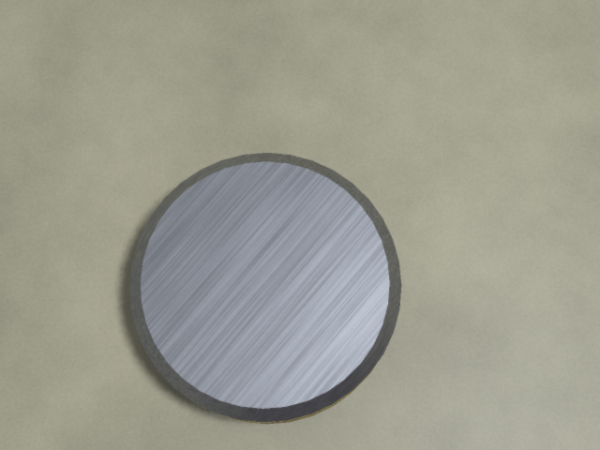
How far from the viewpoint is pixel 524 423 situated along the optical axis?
0.354 metres

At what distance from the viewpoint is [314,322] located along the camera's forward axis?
0.326 meters

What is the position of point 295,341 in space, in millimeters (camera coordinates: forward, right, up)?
(325, -1, -36)

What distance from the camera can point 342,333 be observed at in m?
0.326

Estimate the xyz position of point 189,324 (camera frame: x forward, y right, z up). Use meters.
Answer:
(0.327, -0.034, -0.031)

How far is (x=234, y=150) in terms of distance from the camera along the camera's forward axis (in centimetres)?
37.4

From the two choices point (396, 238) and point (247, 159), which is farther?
point (396, 238)

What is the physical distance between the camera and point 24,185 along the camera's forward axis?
37.2cm

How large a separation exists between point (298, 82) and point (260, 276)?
3.29 inches

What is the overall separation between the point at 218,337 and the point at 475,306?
0.092 m

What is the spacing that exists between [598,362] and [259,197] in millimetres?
128

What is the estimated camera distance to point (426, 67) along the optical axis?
1.244ft

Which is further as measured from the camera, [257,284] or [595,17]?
[595,17]

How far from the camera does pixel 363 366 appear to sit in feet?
1.065

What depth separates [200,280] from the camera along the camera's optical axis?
329 mm

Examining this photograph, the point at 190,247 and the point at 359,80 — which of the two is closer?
the point at 190,247

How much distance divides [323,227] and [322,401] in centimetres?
5.4

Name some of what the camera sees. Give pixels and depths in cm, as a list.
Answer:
- can [265, 288]: 32.9 cm
